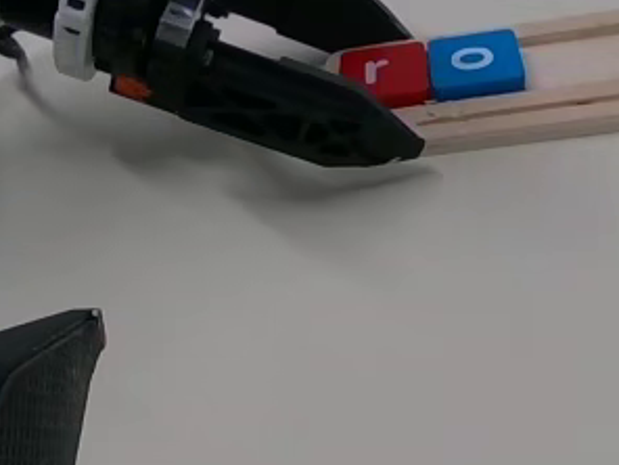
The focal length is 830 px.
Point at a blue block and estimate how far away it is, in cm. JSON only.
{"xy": [469, 63], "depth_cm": 29.6}
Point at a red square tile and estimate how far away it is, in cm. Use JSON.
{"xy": [396, 70], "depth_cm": 30.3}
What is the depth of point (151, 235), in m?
0.281
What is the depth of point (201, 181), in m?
0.294
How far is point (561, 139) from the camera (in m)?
0.275
